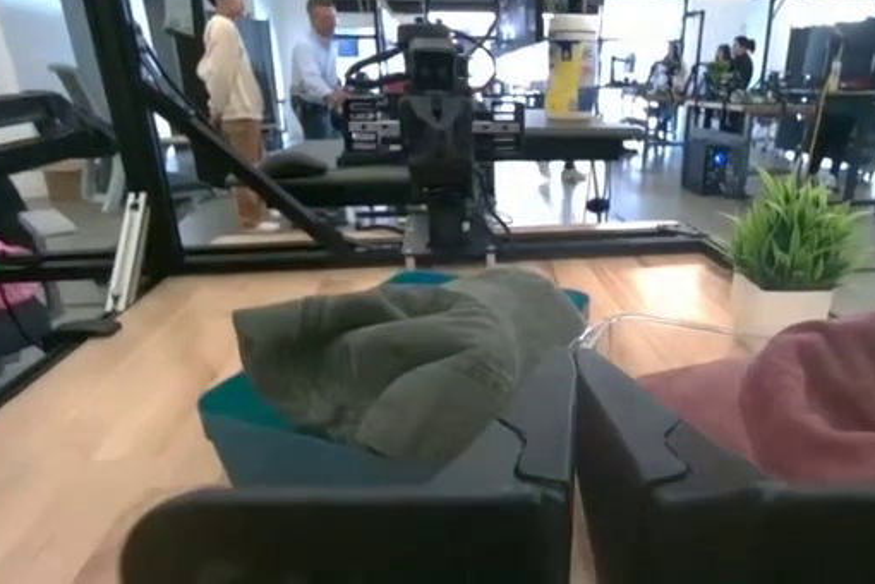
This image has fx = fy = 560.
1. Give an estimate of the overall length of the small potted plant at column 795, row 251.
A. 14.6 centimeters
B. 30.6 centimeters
A
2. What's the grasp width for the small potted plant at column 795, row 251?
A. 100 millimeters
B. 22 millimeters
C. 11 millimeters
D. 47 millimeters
A
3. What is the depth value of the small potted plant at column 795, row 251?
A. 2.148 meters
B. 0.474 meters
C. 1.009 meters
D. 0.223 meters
B
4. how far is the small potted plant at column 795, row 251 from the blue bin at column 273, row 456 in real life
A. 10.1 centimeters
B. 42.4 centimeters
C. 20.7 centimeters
B
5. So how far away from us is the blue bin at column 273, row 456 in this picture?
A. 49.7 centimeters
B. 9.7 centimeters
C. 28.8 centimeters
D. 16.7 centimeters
C
